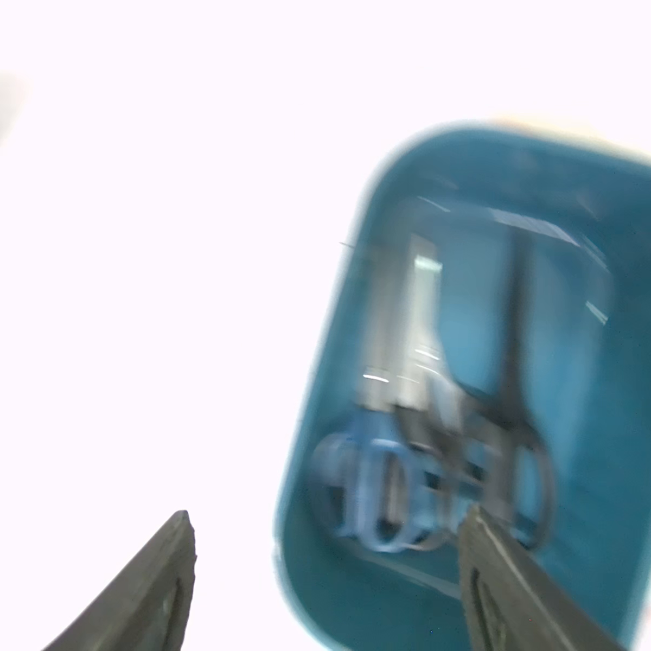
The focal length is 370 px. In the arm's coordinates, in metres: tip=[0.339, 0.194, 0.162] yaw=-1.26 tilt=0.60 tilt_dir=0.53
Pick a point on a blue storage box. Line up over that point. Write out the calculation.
Blue storage box: pixel (627, 254)
Where the gripper would land: (356, 433)
Offset right in the image ~ 0.152 m
Offset up in the image ~ 0.097 m
Image right, in the arm's axes = (cos(yaw), sin(yaw)) = (cos(-1.26), sin(-1.26)) = (0.306, -0.952)
Image up, in the arm's axes = (-sin(yaw), cos(yaw)) = (0.952, 0.306)
Move = offset right * image right + offset up * image up = 0.152 * (0.306, -0.952) + 0.097 * (0.952, 0.306) = (0.139, -0.115) m
Goal = tip + move = (0.339, 0.194) + (0.139, -0.115) = (0.478, 0.079) m
Length of the move = sqrt(0.139**2 + (-0.115)**2) = 0.180 m
Lined up before moving (within 0.02 m)? 0.180 >= 0.02, so no
